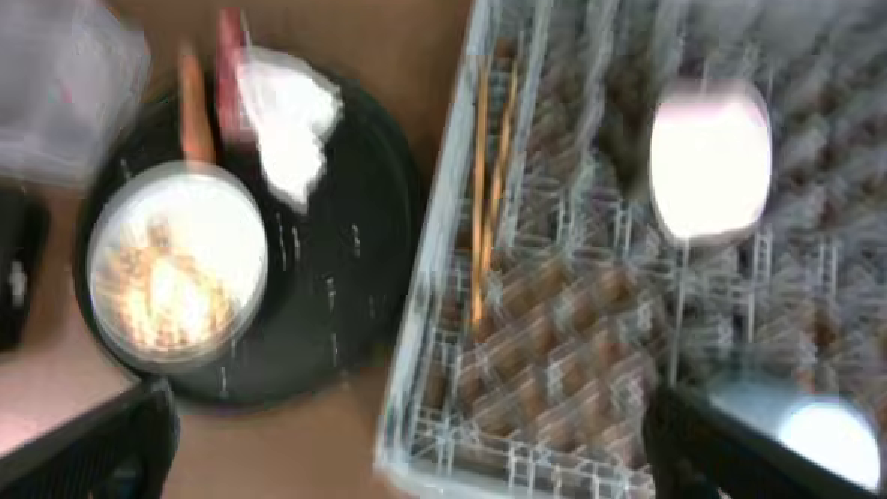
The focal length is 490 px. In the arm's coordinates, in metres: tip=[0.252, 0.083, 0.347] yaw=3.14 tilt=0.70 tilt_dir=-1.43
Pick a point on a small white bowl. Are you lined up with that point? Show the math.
Small white bowl: at (707, 162)
Spot straight below the gripper: (453, 369)
Offset right in the picture ≈ 0.190 m
Offset up in the picture ≈ 0.147 m
Picture right, in the arm's axes = (cos(yaw), sin(yaw)) = (cos(3.14), sin(3.14)) = (-1.000, 0.002)
Picture up, in the arm's axes = (-sin(yaw), cos(yaw)) = (-0.002, -1.000)
Move = offset right × picture right + offset up × picture up = 0.190 × (-1.000, 0.002) + 0.147 × (-0.002, -1.000) = (-0.190, -0.147) m
Goal = tip + move = (0.252, 0.083) + (-0.190, -0.147) = (0.062, -0.064) m
Length of the move = √((-0.190)² + (-0.147)²) = 0.240 m
Lined up (within 0.02 m)? 0.240 ≥ 0.02, so no
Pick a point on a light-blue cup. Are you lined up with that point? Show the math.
Light-blue cup: at (827, 432)
Spot straight below the gripper: (453, 369)
Offset right in the picture ≈ 0.249 m
Offset up in the picture ≈ -0.037 m
Picture right, in the arm's axes = (cos(yaw), sin(yaw)) = (cos(3.14), sin(3.14)) = (-1.000, 0.002)
Picture up, in the arm's axes = (-sin(yaw), cos(yaw)) = (-0.002, -1.000)
Move = offset right × picture right + offset up × picture up = 0.249 × (-1.000, 0.002) + (-0.037) × (-0.002, -1.000) = (-0.249, 0.037) m
Goal = tip + move = (0.252, 0.083) + (-0.249, 0.037) = (0.003, 0.120) m
Length of the move = √((-0.249)² + 0.037²) = 0.252 m
Lined up (within 0.02 m)? 0.252 ≥ 0.02, so no
